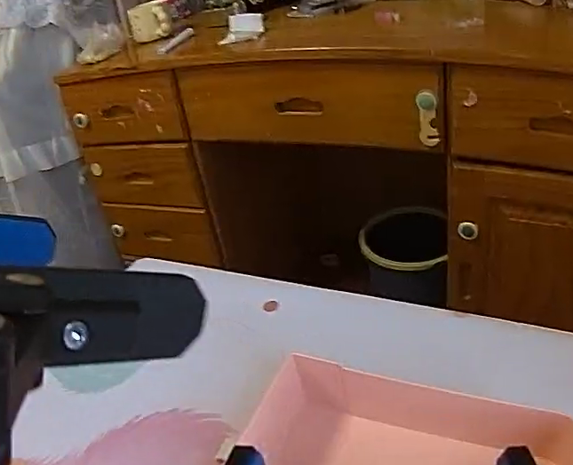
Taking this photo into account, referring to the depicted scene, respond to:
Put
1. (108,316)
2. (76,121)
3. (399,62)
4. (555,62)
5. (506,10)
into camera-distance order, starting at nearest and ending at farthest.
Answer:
1. (108,316)
2. (555,62)
3. (399,62)
4. (506,10)
5. (76,121)

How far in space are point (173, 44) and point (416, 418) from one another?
36.11 inches

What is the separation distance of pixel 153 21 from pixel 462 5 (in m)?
0.634

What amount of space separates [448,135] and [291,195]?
637 mm

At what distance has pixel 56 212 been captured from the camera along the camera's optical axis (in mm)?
1277

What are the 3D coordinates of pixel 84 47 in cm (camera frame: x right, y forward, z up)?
(-45.7, 111.0, 42.0)

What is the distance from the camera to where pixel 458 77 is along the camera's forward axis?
74.3cm

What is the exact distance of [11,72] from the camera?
111.2cm

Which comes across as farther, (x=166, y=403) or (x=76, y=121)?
(x=76, y=121)

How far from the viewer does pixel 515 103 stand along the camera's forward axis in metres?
0.722

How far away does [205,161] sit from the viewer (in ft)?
3.554

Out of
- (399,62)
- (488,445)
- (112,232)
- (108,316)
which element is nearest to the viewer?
(108,316)

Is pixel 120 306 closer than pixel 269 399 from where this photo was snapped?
Yes

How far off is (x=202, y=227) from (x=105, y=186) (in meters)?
0.276

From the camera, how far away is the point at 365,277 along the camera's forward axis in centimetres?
148.5

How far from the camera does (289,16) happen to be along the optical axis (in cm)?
106.1

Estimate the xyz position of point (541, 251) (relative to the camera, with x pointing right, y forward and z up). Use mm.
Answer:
(421, 834, -24)

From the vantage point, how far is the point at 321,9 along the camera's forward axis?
3.426 feet

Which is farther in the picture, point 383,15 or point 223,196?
point 223,196

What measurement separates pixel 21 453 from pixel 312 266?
1.229 metres

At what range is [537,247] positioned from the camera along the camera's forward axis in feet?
2.734

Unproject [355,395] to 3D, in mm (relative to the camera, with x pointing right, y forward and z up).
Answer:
(40, 313, -97)

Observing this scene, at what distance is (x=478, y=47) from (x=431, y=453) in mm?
627
